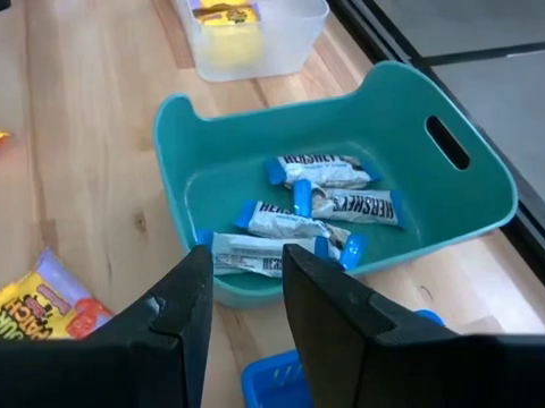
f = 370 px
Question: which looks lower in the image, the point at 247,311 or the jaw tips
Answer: the point at 247,311

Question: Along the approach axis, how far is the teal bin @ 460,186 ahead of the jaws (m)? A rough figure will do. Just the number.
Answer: 0.14

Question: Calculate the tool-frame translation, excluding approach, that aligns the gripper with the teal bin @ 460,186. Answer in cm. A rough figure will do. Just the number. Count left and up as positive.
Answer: [-15, -2]

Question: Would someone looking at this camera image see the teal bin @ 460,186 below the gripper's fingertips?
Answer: no

